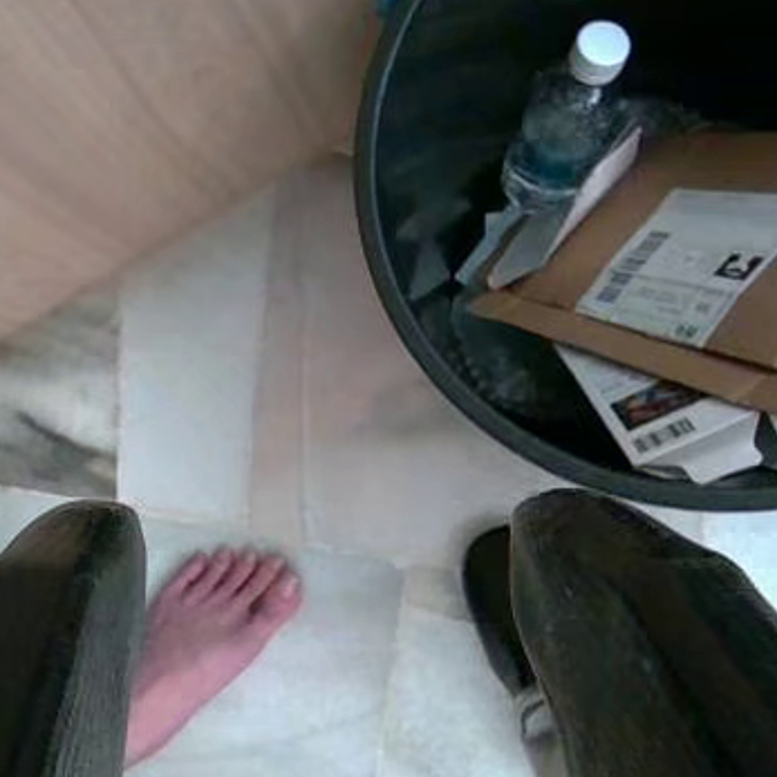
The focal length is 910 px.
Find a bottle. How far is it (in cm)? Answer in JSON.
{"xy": [574, 115], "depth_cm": 48.1}
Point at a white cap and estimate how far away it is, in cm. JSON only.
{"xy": [603, 45], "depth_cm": 44.9}
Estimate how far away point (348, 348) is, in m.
0.654
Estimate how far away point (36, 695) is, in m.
0.063
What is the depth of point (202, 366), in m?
0.681
